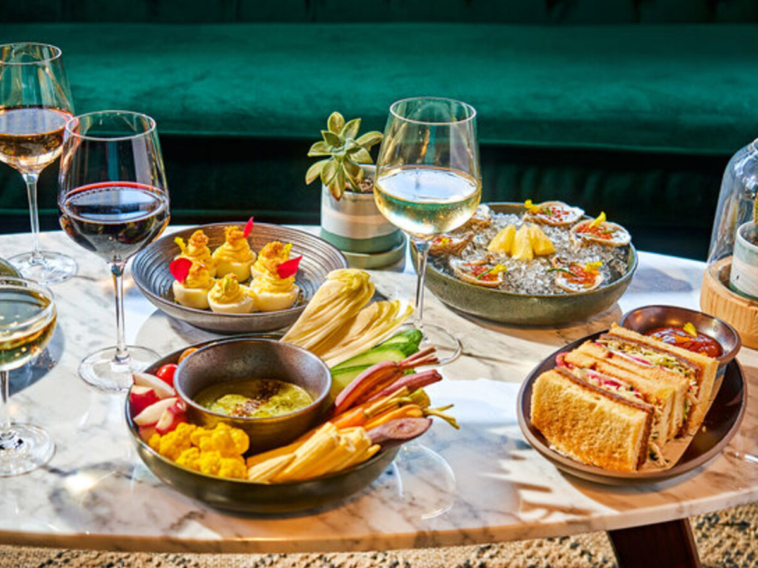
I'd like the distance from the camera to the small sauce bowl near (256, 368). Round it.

It's 122 cm away.

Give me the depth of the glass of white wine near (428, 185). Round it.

Its depth is about 128 cm.

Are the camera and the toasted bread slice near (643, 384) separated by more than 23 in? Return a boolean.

true

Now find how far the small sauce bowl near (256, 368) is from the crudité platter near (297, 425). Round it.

approx 9 cm

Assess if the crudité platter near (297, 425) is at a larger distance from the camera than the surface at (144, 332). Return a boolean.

false

